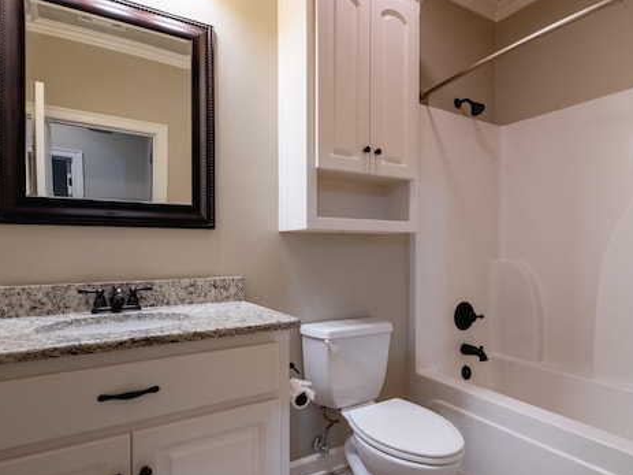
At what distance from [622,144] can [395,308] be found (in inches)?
56.5

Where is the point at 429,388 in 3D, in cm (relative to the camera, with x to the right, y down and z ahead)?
(60, 79, 194)

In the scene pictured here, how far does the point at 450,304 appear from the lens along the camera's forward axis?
2.19 meters

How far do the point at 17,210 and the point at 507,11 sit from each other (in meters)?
2.83

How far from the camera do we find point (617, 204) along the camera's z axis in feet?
6.21

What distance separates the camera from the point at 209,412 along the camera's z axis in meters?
1.07

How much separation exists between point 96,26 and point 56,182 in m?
0.58

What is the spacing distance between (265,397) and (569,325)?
1812mm

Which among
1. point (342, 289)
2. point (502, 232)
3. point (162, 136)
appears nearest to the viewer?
point (162, 136)

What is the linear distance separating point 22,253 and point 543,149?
256cm

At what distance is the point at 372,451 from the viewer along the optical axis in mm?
1321

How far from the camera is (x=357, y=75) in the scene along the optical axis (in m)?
1.68

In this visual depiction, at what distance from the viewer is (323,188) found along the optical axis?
6.19ft

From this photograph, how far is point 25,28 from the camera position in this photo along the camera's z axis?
1.40 meters

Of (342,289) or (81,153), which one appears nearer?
(81,153)

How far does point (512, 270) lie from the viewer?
233 centimetres

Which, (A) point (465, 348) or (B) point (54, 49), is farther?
(A) point (465, 348)

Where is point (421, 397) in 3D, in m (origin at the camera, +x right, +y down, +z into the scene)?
(0.57, 0.86, 1.99)

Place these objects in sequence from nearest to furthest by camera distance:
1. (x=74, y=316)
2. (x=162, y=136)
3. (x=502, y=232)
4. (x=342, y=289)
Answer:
(x=74, y=316) < (x=162, y=136) < (x=342, y=289) < (x=502, y=232)

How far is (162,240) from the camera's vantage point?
156 centimetres

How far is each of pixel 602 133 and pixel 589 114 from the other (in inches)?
5.3

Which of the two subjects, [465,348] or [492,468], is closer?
[492,468]

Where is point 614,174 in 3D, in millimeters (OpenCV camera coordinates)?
(1552, -325, 1911)
